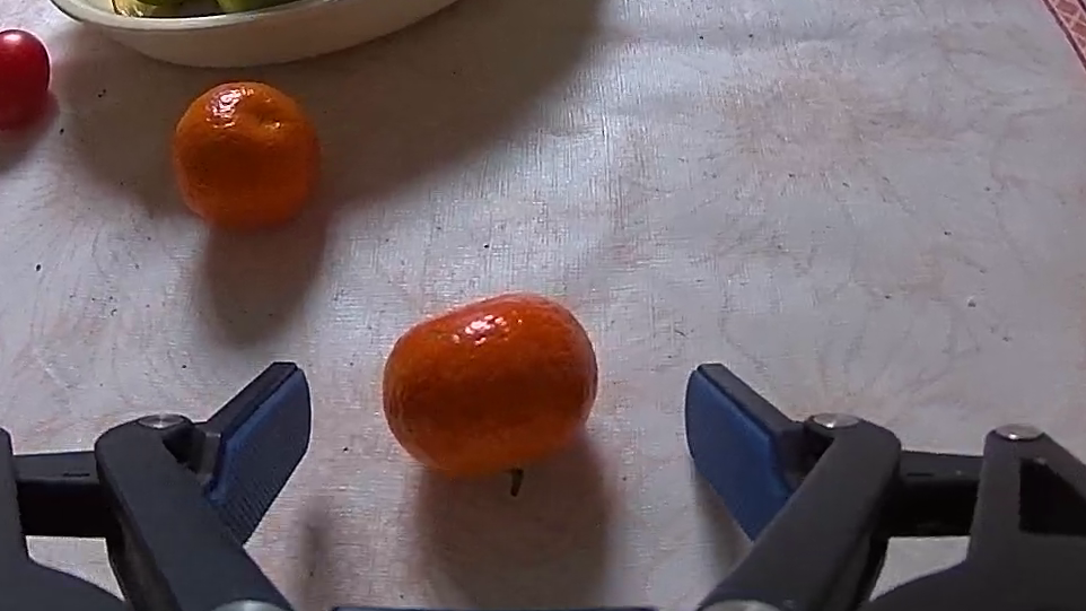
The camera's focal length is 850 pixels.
Prompt: Which side of centre, right or left, is the only one the part of the bowl near 298,27 is present in?
Options: left | right
Response: left

Prompt: Suppose the bowl near 298,27 gets flicked horizontally so it leaves the picture as soon as possible. Does it go left or right?
Options: right | left
Response: left

